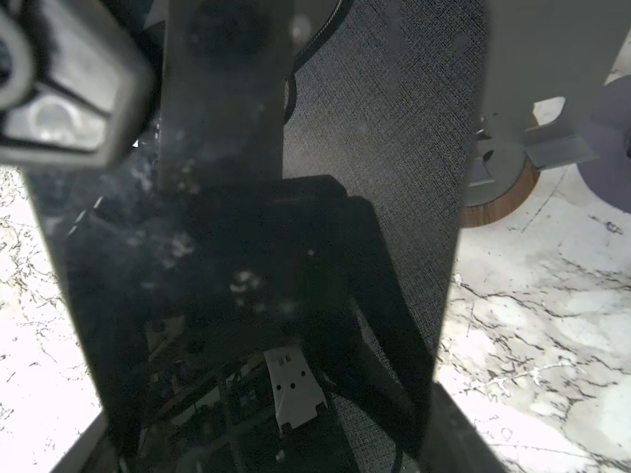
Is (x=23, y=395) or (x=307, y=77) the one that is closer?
(x=307, y=77)

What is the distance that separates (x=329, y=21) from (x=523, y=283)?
0.765 ft

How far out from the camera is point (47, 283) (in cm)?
25.8

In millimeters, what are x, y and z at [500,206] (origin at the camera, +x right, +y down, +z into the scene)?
(108, -18, 240)

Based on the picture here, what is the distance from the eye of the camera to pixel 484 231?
24.7 cm

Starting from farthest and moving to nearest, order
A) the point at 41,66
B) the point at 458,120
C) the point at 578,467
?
the point at 578,467
the point at 458,120
the point at 41,66

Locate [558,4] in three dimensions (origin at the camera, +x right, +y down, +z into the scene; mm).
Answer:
(82, -75, 134)

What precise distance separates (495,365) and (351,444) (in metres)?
0.185

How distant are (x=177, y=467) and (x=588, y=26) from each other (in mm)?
185

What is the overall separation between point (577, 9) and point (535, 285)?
5.92 inches

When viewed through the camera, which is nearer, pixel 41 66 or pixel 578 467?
pixel 41 66

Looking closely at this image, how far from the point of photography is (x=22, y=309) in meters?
0.258

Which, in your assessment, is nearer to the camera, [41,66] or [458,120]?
[41,66]

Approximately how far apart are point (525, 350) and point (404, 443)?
18.3cm

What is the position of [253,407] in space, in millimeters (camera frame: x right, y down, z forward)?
(-13, 32, 76)

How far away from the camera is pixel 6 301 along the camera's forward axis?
0.259 metres

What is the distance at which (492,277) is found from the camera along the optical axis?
0.244 m

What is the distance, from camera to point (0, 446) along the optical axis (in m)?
0.251

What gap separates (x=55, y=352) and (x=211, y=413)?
0.253 metres

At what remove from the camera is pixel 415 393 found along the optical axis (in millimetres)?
80

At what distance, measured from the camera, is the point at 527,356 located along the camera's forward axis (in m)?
0.240

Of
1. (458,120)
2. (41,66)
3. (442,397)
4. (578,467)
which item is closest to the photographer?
(41,66)

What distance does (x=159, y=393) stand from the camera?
71 millimetres
